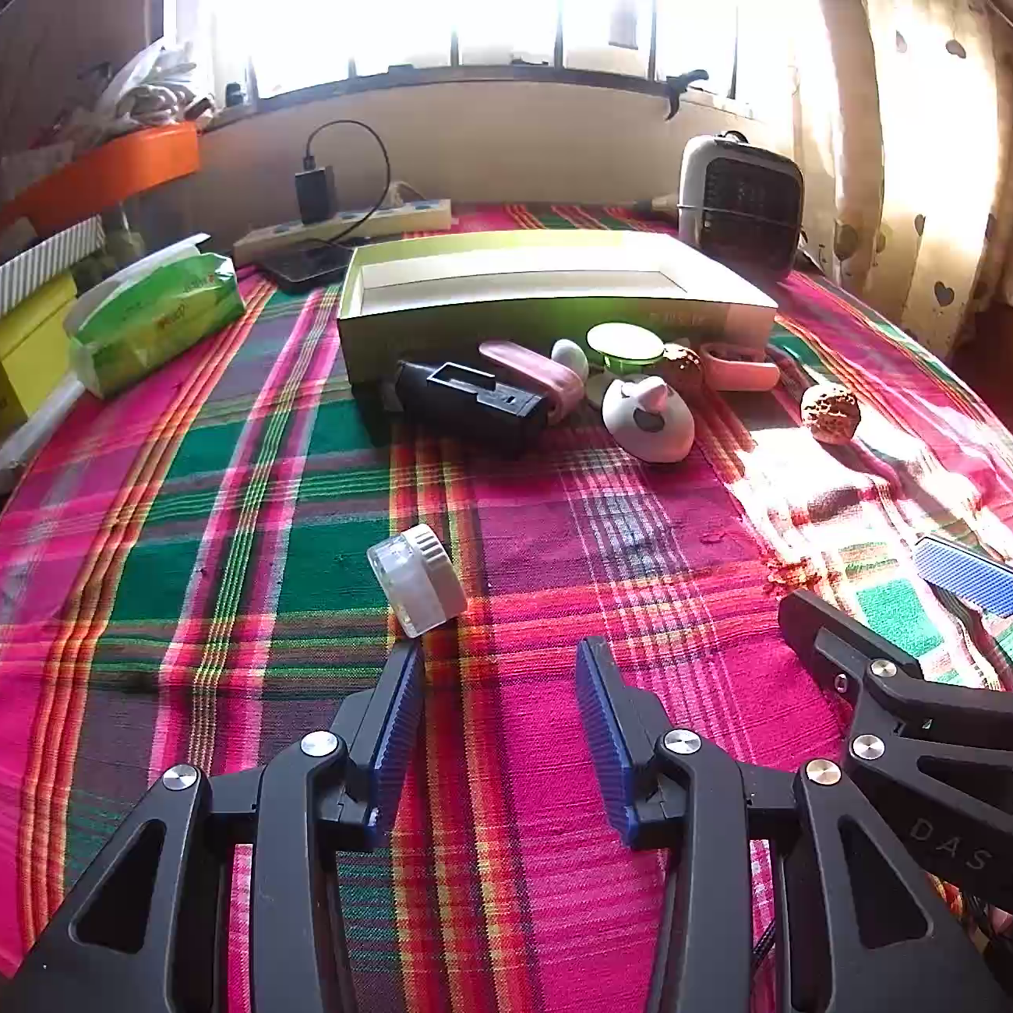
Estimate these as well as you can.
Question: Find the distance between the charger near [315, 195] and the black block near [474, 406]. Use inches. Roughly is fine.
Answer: 18 inches

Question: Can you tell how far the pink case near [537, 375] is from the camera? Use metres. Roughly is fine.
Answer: 0.19 metres

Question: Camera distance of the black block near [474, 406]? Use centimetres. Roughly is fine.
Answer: 18 centimetres

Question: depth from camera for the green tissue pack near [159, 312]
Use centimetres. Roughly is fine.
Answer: 25 centimetres

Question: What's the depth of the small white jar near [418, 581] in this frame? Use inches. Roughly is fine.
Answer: 5 inches

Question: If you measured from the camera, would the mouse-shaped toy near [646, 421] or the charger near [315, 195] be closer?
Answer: the mouse-shaped toy

